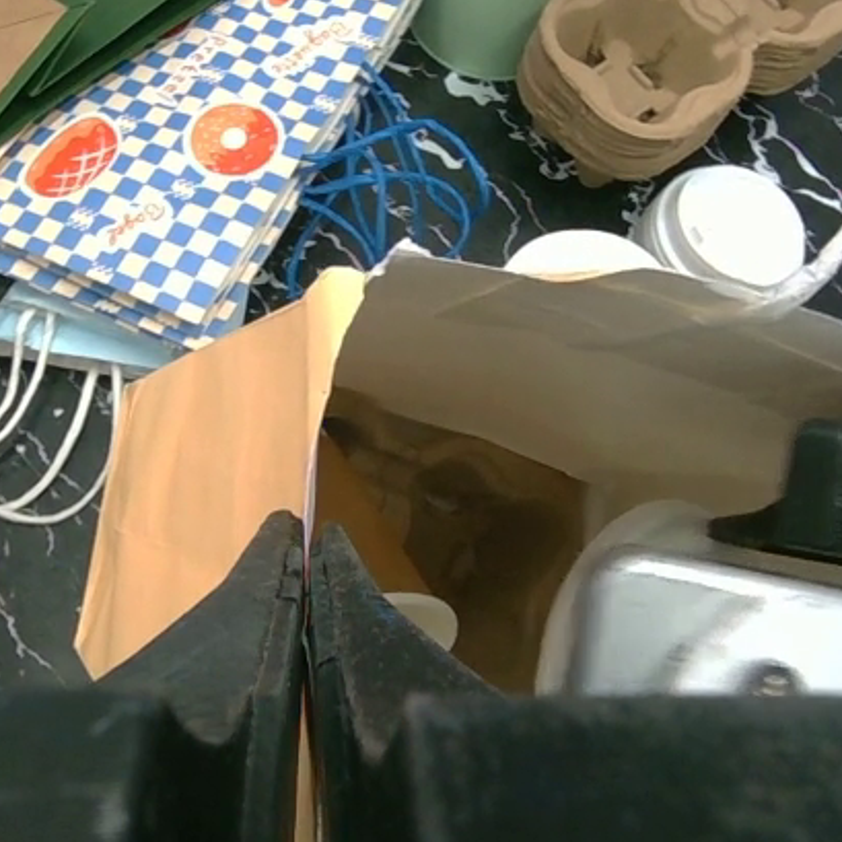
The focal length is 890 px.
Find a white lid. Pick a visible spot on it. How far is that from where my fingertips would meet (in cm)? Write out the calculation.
Where the fingertips would meet: pixel (305, 534), depth ~ 14.9 cm
White lid: pixel (738, 223), depth ~ 49.3 cm
Ahead = object depth - fingertip depth = 49.3 - 14.9 = 34.4 cm
Right of the fingertips ~ 23.5 cm
Down from the fingertips ~ -13.2 cm
Straight-line distance = sqrt(ahead**2 + right**2 + down**2) = sqrt(34.4**2 + 23.5**2 + (-13.2)**2) = 43.7 cm
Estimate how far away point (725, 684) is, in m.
0.098
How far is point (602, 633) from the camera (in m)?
0.104
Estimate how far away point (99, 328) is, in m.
0.440
